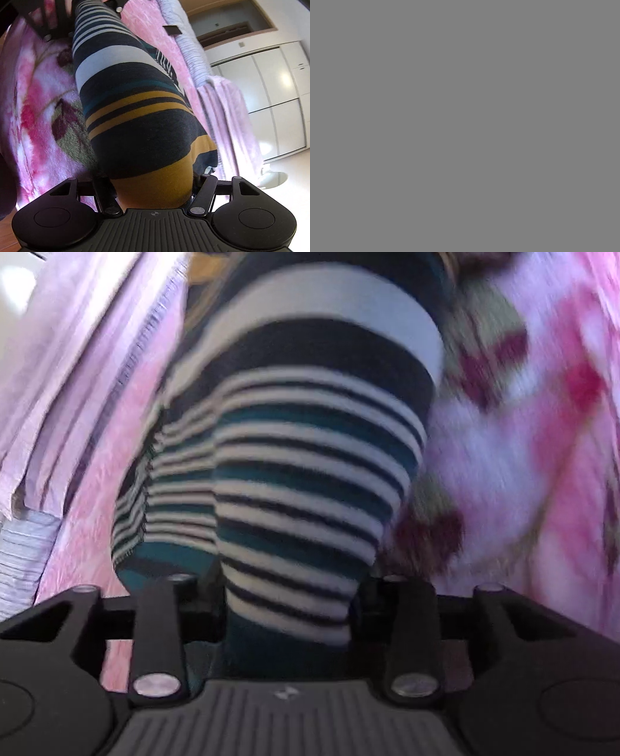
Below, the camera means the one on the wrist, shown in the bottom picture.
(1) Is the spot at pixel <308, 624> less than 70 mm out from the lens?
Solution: No
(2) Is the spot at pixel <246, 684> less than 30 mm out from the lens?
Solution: No
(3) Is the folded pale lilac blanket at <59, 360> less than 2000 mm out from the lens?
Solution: Yes
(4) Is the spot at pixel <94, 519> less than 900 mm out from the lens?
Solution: Yes
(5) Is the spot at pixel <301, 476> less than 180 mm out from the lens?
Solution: Yes
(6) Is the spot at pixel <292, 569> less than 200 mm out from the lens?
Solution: Yes
